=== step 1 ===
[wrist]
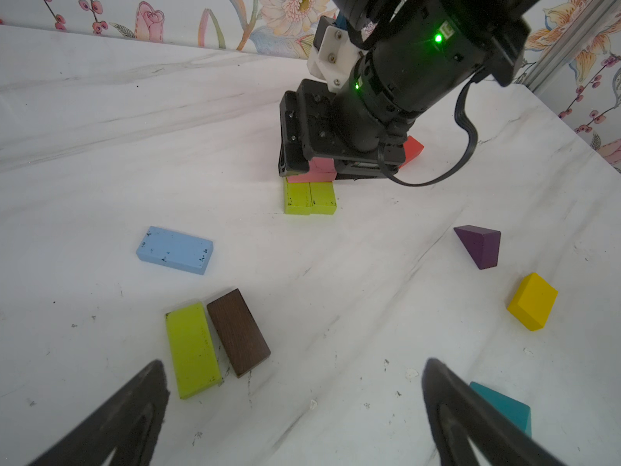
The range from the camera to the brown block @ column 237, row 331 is 21.4 centimeters.
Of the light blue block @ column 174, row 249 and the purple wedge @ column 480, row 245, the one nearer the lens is the light blue block.
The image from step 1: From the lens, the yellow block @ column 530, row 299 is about 30.2 centimeters away.
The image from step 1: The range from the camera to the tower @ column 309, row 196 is 30.7 centimeters.
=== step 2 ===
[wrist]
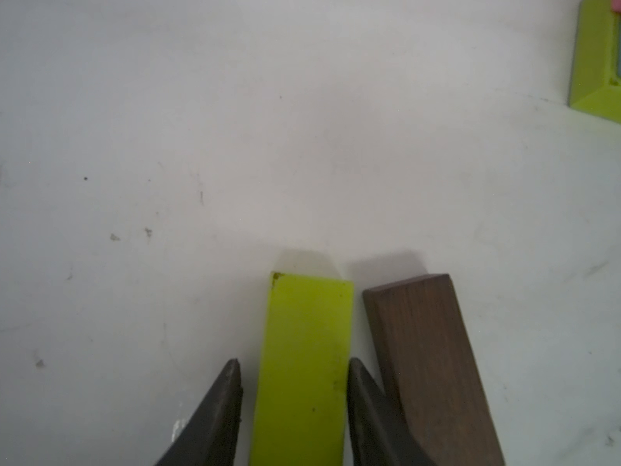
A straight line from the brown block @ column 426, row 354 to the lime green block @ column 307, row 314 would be 4.3 centimeters long.
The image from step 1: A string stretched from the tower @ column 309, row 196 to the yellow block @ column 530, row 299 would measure 26.5 centimeters.
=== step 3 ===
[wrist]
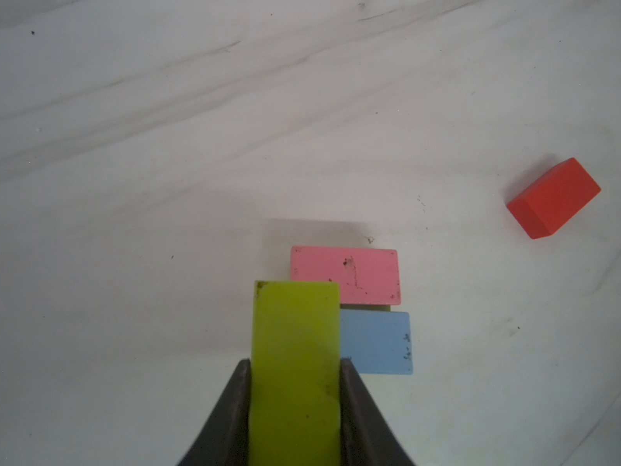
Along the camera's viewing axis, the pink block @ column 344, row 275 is 14.5 centimeters out.
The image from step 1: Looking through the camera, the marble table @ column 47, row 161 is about 26.6 centimeters away.
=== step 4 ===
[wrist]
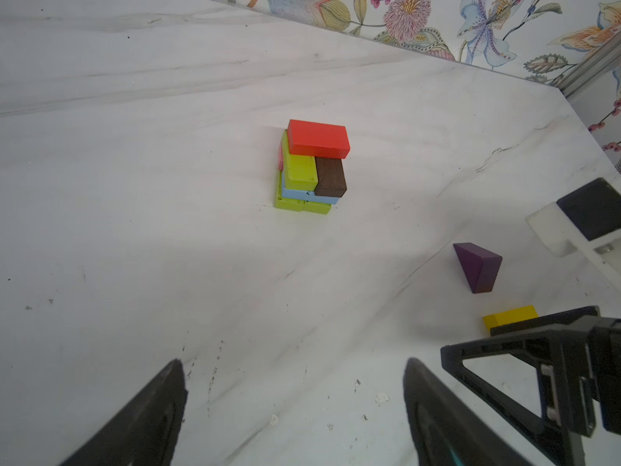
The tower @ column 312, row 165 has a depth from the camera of 25.9 centimeters.
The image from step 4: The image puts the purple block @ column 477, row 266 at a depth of 30.4 centimeters.
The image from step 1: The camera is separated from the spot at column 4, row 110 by 28.7 centimeters.
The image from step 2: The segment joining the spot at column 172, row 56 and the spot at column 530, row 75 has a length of 16.9 centimeters.
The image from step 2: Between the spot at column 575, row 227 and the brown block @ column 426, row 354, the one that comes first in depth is the brown block @ column 426, row 354.
